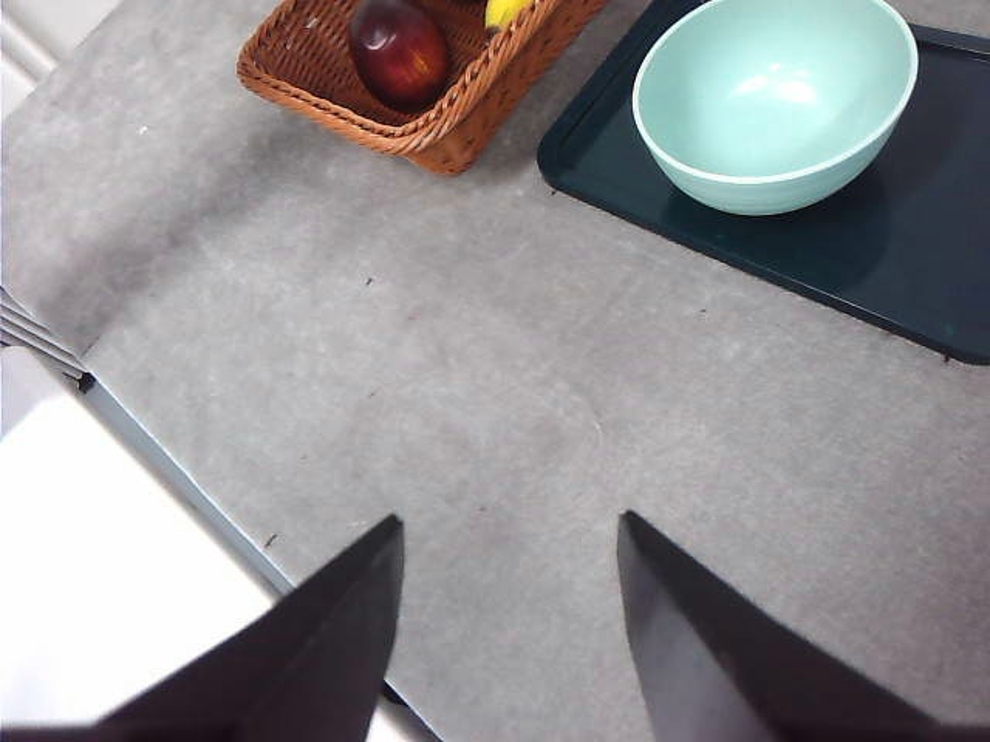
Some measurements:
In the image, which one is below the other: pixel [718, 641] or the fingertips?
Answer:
pixel [718, 641]
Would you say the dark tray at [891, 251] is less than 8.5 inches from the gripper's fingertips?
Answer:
nope
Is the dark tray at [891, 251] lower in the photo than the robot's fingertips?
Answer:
nope
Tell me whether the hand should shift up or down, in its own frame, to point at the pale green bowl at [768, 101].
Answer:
up
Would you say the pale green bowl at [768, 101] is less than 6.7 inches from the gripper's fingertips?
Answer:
nope
